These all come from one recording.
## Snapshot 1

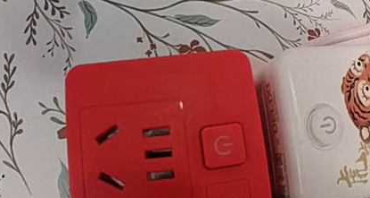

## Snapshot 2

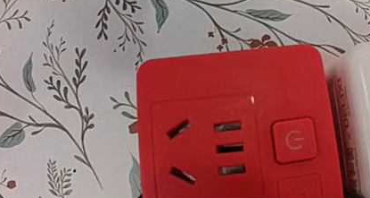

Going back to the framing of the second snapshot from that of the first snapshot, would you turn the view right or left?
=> left
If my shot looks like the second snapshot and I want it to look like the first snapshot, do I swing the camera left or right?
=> right
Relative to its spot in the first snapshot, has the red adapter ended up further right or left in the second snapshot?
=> right
